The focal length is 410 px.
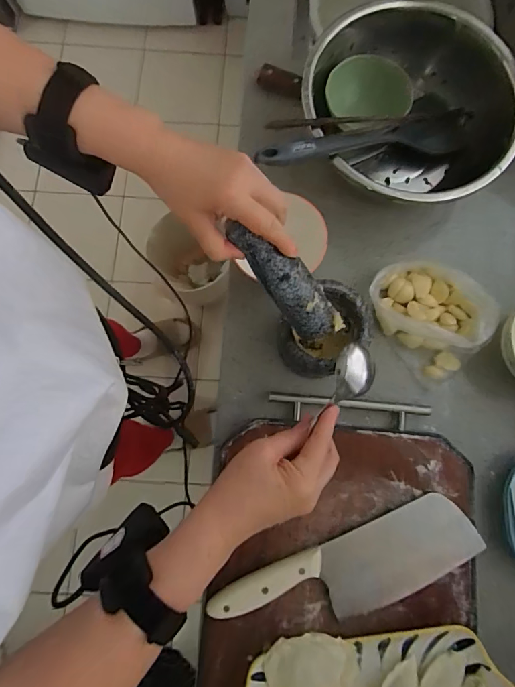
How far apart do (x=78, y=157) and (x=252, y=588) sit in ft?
1.481

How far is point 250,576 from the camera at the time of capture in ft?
1.532

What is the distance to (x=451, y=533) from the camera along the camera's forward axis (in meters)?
0.472

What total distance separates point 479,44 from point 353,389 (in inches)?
18.48

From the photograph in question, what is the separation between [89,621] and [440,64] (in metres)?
0.711

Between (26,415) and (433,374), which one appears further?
(433,374)

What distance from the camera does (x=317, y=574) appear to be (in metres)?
0.461

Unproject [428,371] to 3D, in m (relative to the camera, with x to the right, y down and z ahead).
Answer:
(0.217, 0.033, 0.514)

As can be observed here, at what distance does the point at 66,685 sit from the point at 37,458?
147 mm

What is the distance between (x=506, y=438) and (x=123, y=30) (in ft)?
5.855

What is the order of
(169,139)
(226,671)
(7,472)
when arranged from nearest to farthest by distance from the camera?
(7,472) < (169,139) < (226,671)

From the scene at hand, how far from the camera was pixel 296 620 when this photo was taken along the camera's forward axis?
470 millimetres

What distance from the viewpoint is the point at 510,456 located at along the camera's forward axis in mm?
507

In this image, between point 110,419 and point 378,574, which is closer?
point 110,419

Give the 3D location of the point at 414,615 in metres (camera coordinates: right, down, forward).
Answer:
(0.170, 0.290, 0.465)

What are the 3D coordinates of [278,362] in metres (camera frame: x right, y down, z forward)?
(0.028, 0.022, 0.530)

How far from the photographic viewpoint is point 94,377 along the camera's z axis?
0.323 meters

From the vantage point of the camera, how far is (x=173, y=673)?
1.181 meters

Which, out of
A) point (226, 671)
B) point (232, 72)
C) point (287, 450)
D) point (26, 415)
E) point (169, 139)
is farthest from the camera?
point (232, 72)

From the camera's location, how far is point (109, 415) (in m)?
0.357

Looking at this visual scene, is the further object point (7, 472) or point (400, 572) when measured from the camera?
point (400, 572)

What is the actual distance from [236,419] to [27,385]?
278mm

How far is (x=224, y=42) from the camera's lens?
1412 mm
